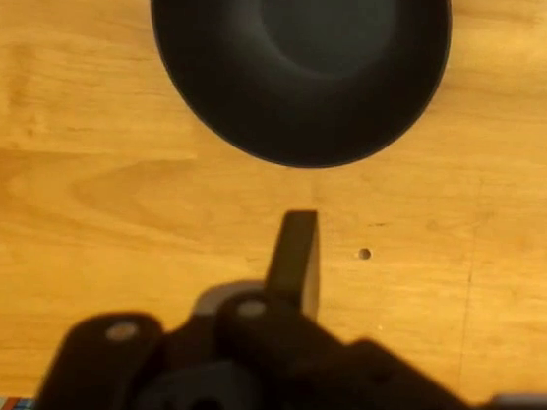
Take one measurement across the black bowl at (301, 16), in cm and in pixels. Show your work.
Actual span ≈ 17.2 cm
Edge pixels: (151, 9), (450, 9)
Span in pixels = 450 - 151 = 299 px
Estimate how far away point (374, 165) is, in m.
0.515
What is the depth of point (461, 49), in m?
0.481
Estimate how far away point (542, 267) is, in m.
0.540
